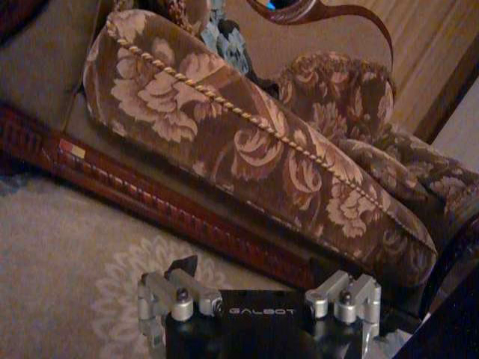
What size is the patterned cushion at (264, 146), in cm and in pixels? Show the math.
Real size ≈ 121.3 cm
Edges: (92, 49), (431, 240)
Apparent size = √((431 - 92)² + (240 - 49)²) = 389 px
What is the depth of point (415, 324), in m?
1.190
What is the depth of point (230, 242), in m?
0.796
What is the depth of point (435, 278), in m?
1.092
